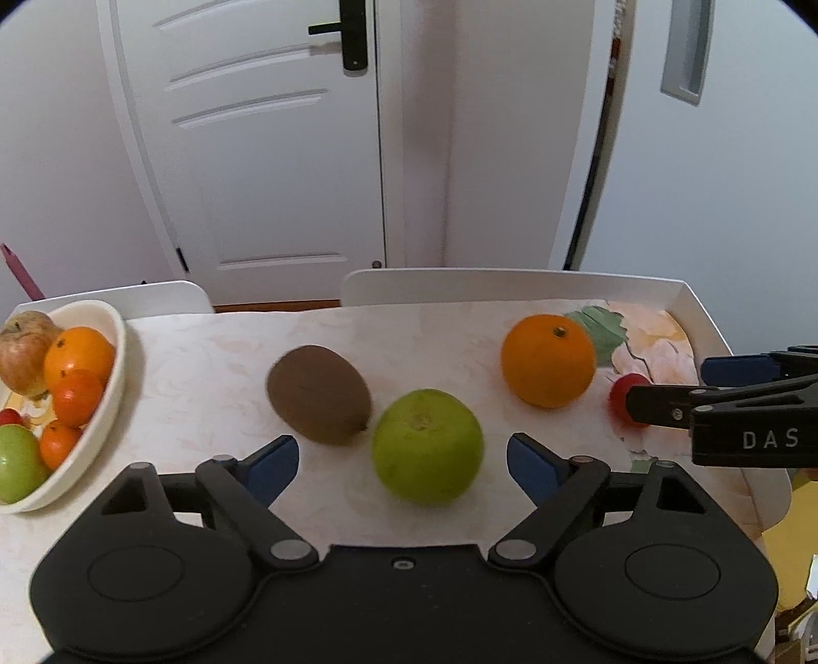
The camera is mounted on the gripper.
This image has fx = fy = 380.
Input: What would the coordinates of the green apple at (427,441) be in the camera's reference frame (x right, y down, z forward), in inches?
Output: [0.4, 1.5, 6.2]
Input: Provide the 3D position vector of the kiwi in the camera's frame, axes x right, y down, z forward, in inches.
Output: [-1.8, 0.8, 7.6]
